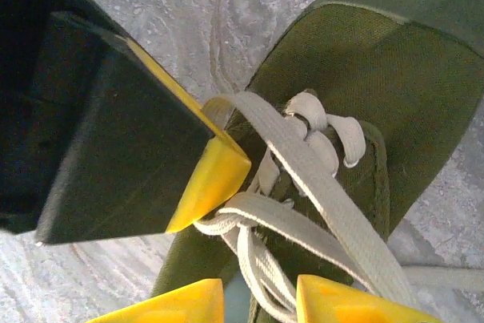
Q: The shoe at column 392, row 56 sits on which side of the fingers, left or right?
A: right
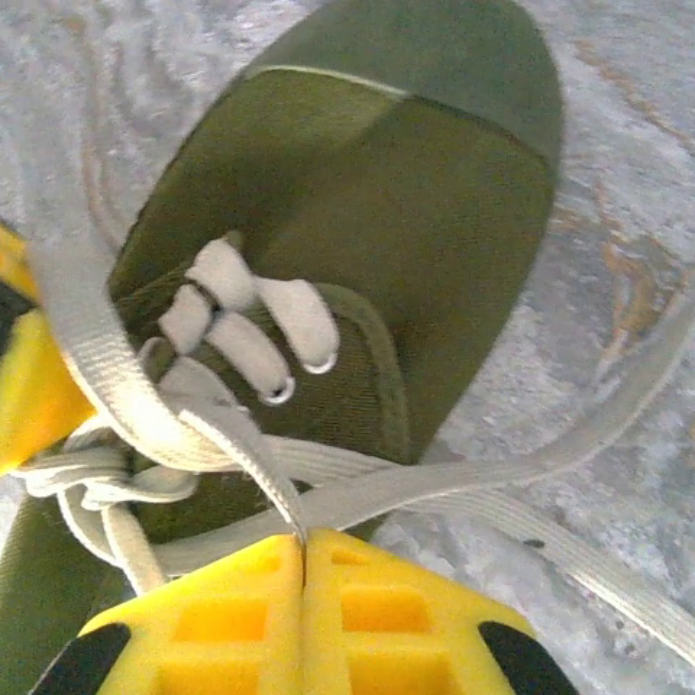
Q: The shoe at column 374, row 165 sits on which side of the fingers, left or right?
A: right
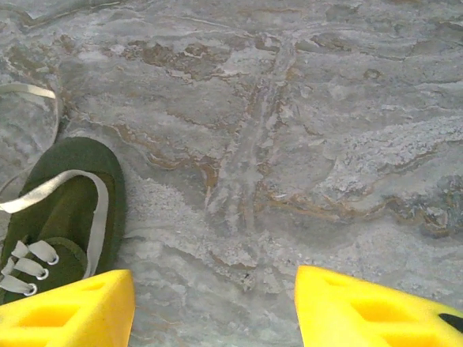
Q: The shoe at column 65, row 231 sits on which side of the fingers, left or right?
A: left
